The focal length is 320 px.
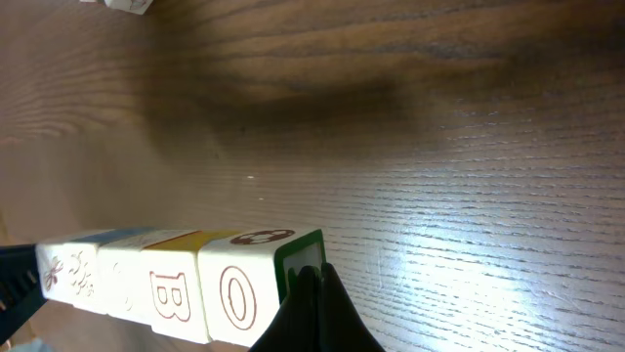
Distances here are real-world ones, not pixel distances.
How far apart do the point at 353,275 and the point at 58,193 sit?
49.1cm

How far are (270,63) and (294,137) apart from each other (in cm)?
5.0

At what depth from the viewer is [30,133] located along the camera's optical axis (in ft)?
1.609

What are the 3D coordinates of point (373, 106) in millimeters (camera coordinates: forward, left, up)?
(169, -34, 37)

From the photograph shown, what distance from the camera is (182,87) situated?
0.257m

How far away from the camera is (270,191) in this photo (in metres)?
0.223

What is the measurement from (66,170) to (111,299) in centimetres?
40.3

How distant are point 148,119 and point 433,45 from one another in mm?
254

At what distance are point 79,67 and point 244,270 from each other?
0.388 m

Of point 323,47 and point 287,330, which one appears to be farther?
point 323,47

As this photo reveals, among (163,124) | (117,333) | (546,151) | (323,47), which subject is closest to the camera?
(546,151)

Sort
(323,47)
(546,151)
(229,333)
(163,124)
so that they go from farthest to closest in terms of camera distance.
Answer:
(163,124)
(323,47)
(546,151)
(229,333)

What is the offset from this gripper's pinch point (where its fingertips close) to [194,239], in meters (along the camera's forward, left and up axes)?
(0.025, 0.043, 0.010)

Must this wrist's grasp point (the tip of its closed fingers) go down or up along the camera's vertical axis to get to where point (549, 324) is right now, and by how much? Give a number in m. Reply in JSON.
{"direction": "down", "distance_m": 0.033}

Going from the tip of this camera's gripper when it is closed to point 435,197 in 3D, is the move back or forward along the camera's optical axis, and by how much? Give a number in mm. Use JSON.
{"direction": "forward", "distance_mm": 65}

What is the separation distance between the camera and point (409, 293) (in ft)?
0.584

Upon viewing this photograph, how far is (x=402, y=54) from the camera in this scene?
15.6 centimetres

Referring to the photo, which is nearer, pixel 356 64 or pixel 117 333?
pixel 356 64

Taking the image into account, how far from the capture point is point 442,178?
0.156 m

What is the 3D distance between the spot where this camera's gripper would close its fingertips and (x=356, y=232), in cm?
9.9

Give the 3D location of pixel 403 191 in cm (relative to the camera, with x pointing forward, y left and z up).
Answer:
(16.9, -5.0, -0.9)

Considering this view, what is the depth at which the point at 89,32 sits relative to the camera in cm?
32.7

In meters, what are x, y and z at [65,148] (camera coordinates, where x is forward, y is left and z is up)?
(0.422, 0.328, 0.036)

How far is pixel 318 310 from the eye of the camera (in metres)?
0.069

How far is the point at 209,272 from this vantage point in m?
0.097

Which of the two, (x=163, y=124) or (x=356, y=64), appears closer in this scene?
(x=356, y=64)

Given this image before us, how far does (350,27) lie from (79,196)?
433 mm
